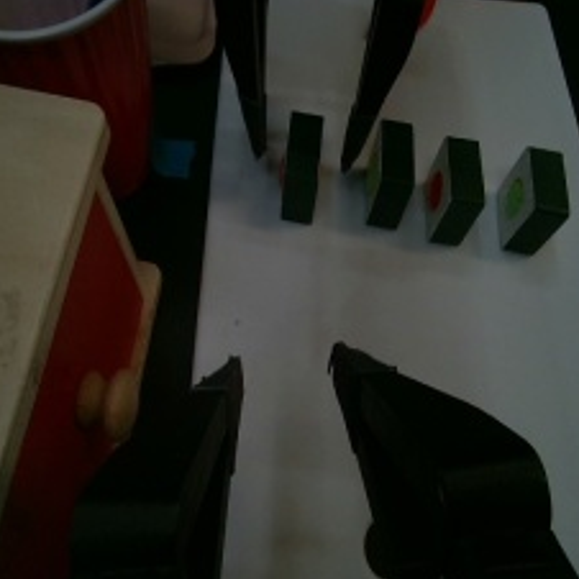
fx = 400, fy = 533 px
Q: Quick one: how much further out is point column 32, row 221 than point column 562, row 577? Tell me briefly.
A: Around 59 millimetres deeper.
